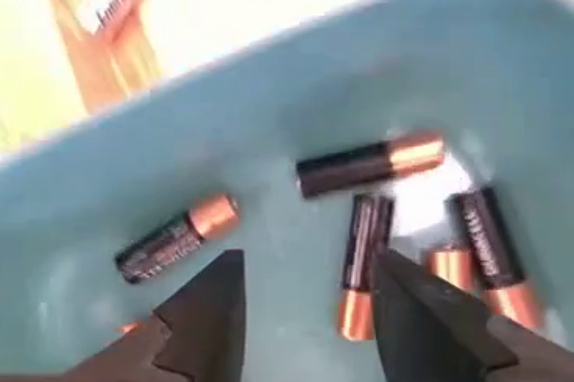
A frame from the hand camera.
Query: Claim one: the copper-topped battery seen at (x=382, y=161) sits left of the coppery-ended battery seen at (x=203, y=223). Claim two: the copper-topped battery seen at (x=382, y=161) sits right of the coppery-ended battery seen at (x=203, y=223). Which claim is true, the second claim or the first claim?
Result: The second claim
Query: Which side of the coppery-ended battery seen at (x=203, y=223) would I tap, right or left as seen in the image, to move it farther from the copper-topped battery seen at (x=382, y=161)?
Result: Right
